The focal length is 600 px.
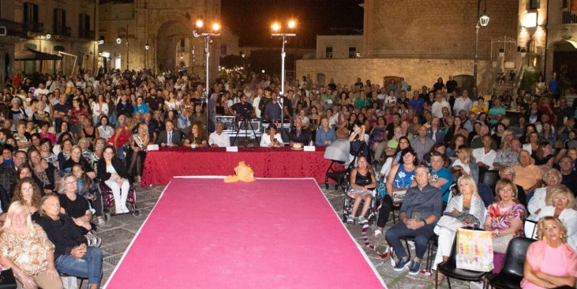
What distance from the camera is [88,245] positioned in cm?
551

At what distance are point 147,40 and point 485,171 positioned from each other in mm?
33931

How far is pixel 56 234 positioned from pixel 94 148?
4283 millimetres

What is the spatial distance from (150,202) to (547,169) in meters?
5.53

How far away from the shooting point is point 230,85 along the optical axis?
19003 mm

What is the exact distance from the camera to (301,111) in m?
14.0

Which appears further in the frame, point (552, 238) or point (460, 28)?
point (460, 28)

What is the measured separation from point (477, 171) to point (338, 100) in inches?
304

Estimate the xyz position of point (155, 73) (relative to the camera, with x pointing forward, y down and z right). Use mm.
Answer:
(38419, -4638, -8606)

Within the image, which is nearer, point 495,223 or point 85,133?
point 495,223

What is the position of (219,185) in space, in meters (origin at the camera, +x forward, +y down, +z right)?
(9.69, 0.68, -1.12)

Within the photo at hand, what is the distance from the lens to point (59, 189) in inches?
236

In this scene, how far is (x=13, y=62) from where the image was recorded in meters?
26.2

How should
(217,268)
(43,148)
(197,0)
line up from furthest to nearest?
(197,0) → (43,148) → (217,268)

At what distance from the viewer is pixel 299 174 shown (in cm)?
1058

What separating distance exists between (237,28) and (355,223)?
48.9 m

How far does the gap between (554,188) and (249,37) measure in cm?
5119

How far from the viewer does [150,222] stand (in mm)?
7427

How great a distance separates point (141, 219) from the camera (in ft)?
25.6

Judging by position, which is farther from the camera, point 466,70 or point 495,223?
point 466,70

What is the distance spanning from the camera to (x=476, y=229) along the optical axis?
18.8 feet

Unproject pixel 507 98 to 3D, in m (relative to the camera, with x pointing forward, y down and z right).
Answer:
(14.85, -1.11, 5.29)

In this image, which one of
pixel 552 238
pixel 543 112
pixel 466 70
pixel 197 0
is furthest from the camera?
pixel 197 0
